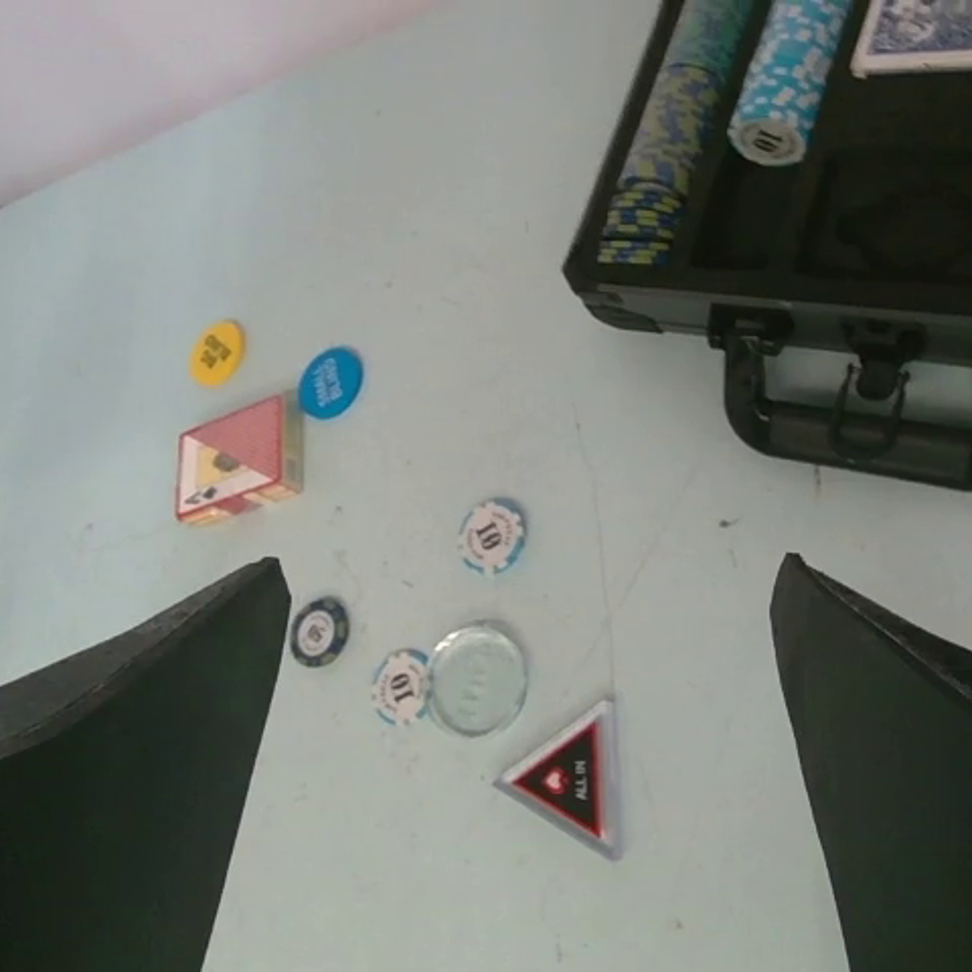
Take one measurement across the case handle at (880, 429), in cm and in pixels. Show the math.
Actual size ≈ 4.9 cm
Edges: (875, 473), (888, 363)
Size in the image = √((888 - 875)² + (473 - 363)²) = 111 px
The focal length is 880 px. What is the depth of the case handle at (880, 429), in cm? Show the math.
Distance from the camera = focal length · actual size / size in the image = 880 · 4.9 / 111 = 38.8 cm
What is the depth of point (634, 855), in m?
0.397
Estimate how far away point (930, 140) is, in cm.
38.5
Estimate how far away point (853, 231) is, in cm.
39.8
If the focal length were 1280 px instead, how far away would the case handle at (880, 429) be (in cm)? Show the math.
Distance from the camera = focal length · actual size / size in the image = 1280 · 4.9 / 111 = 56.5 cm
